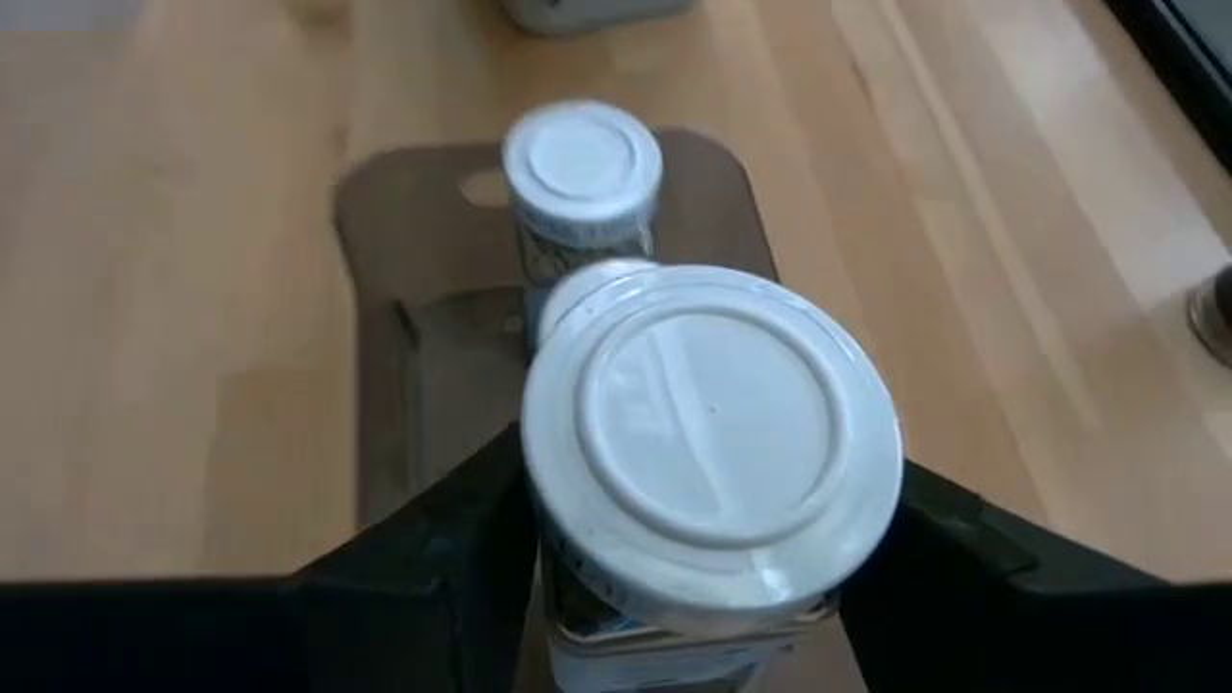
Is it correct to say that the white-lidded jar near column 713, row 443 sits farther from the camera than the lid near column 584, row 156?
[A] yes
[B] no
-> [B]
With y measured upward from the image's bottom edge, is the y of the lid greater than the y of the white-lidded jar?
[A] yes
[B] no
-> [A]
Measuring in pixels up from the bottom edge of the photo, is the white-lidded jar at a lesser height than the lid?
[A] no
[B] yes
-> [B]
